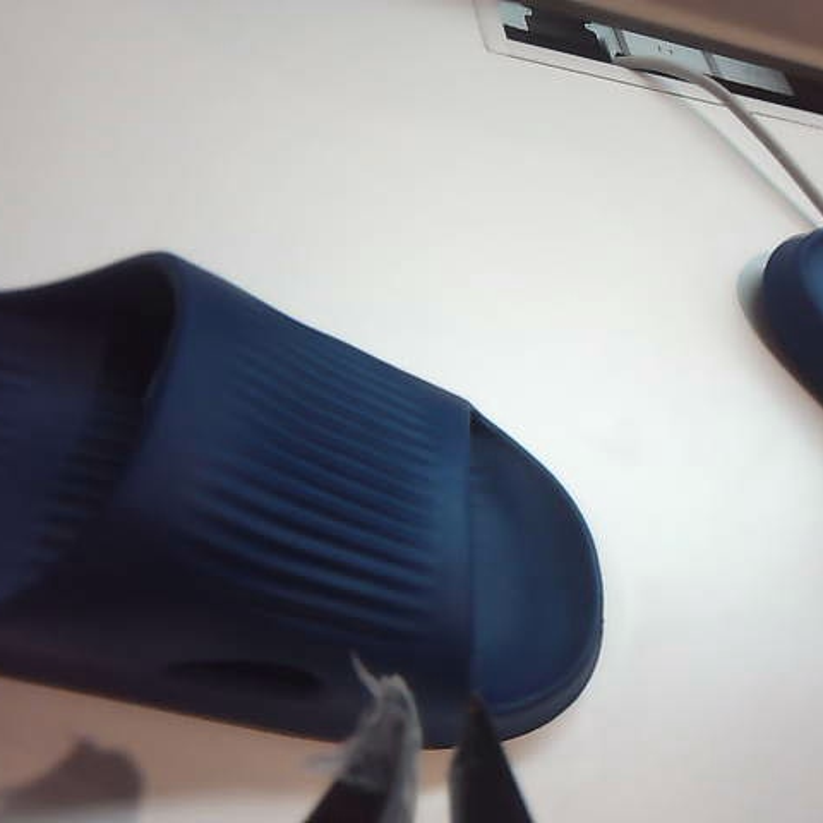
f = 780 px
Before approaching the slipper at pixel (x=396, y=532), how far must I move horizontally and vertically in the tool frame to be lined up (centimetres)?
1.9 cm to the left and 3.4 cm down

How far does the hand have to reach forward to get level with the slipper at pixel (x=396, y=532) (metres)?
approx. 0.082 m

